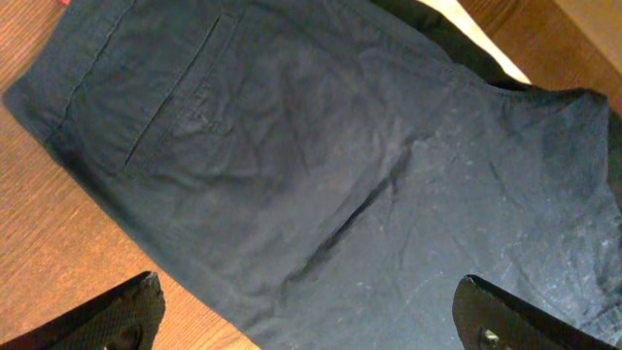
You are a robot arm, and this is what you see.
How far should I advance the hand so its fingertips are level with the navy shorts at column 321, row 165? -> roughly 6.5 in
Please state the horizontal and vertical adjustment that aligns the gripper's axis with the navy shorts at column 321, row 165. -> right: 0.4 in and down: 1.2 in
